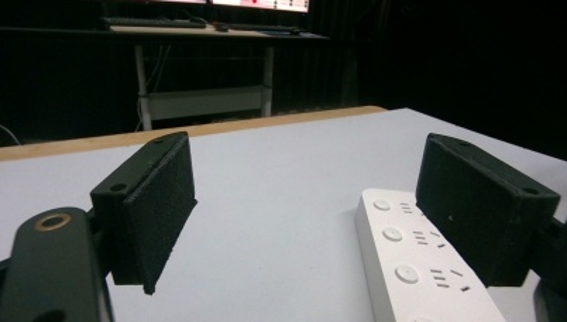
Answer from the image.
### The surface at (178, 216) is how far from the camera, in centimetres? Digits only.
9.6

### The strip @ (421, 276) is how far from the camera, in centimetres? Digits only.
21.5

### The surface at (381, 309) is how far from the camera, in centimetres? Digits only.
20.4

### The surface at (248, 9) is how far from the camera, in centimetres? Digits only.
180.6

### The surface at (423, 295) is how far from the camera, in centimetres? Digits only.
19.8

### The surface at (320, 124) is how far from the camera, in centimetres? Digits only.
62.0

